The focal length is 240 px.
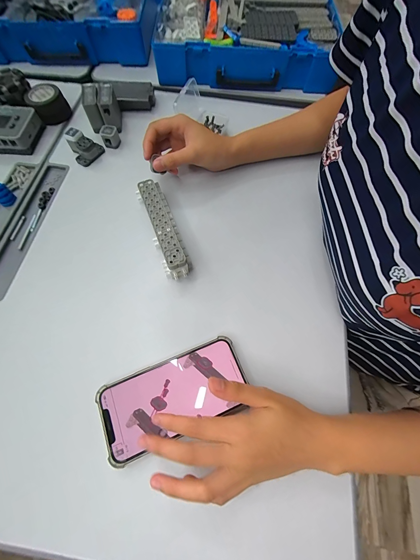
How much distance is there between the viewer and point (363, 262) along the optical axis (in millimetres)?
219

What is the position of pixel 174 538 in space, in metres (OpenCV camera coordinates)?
(-0.034, 0.245, 0.225)

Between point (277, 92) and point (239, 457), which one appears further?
point (277, 92)

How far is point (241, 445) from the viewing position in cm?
21.0

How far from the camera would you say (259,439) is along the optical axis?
0.695 feet

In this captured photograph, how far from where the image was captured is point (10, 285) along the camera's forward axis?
32.4cm

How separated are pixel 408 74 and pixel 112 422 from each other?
40.7 cm

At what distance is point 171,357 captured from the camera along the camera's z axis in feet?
0.918

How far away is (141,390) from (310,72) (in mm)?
615

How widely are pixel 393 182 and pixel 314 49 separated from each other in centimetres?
41.5

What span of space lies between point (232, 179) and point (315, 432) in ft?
1.182

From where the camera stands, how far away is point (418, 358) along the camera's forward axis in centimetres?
30.9

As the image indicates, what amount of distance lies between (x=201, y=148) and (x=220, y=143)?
3.6cm

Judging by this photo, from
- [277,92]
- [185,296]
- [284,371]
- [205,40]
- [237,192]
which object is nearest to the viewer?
[284,371]

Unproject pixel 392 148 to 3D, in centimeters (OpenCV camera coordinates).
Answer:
(14.8, -10.7, 19.3)

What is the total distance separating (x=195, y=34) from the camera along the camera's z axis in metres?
0.440

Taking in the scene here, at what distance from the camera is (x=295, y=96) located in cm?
49.0

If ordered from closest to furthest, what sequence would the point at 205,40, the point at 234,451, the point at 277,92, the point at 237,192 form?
the point at 234,451
the point at 237,192
the point at 205,40
the point at 277,92

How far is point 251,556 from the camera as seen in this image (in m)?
0.225

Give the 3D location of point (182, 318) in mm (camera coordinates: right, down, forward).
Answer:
(-37, 52, 319)

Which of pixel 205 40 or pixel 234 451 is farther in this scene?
pixel 205 40

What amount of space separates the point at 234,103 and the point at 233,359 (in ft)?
1.618

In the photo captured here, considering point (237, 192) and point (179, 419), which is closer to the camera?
point (179, 419)
